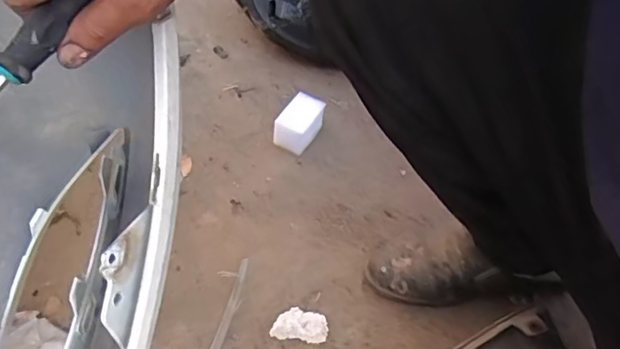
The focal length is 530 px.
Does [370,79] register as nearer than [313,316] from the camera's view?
Yes

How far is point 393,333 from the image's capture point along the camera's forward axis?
0.644 m

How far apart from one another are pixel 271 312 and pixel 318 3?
0.393 metres

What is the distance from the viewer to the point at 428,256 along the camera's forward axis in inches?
25.82

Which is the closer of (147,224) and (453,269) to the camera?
(147,224)

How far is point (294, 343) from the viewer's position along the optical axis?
62.6 cm

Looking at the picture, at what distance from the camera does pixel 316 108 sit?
80.6 centimetres

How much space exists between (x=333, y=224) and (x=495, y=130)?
0.398m

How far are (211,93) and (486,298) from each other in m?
0.531

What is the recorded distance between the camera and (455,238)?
66.7 cm

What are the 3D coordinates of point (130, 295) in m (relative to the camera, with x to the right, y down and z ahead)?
(-0.132, 0.089, 0.387)

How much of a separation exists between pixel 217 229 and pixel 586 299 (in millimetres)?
471

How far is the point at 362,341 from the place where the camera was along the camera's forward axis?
2.083 feet

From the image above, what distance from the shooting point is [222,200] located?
2.463 feet

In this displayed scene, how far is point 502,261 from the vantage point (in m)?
0.591

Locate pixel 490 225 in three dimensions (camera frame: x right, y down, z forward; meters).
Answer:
(0.188, 0.053, 0.549)

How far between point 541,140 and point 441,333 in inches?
14.23

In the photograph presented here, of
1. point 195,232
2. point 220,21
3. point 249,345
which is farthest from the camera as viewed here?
point 220,21

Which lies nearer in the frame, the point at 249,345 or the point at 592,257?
the point at 592,257

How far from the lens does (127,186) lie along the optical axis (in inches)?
18.74

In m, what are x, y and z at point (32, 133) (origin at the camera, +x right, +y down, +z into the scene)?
(-0.287, -0.043, 0.544)

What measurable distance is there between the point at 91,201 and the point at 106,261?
399 mm

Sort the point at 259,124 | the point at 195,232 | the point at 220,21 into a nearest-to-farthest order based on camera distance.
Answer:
the point at 195,232 < the point at 259,124 < the point at 220,21
